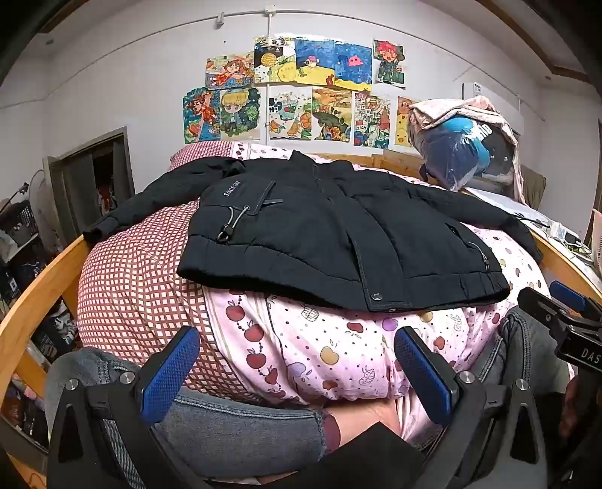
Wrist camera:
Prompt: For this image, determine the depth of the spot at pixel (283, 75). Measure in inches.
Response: 43.0

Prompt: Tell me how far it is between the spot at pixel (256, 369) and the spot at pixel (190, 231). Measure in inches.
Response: 5.6

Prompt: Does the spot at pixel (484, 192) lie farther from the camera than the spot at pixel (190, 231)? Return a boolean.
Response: True

